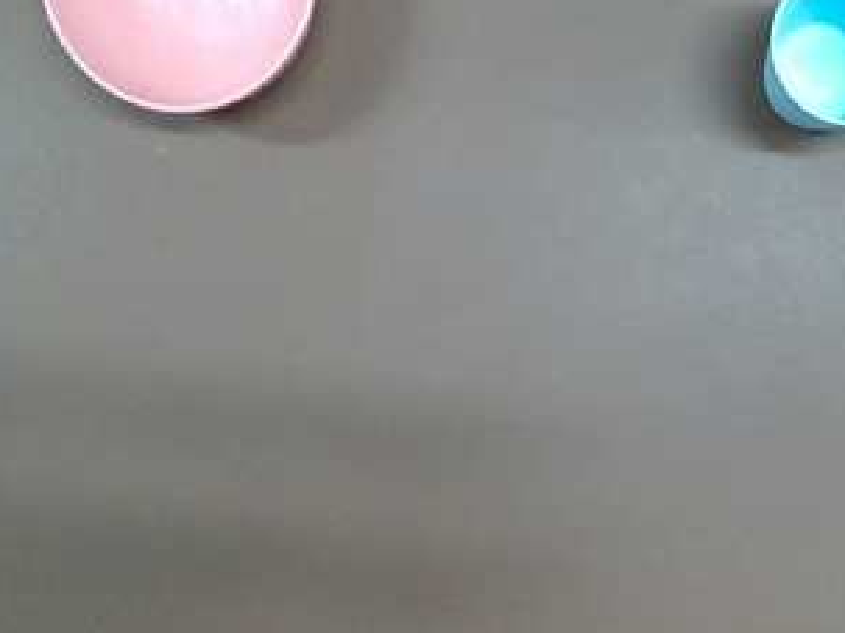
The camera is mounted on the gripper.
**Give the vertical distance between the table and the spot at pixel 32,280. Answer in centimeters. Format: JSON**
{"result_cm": 0.0}

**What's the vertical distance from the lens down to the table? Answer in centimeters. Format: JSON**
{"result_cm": 59.1}

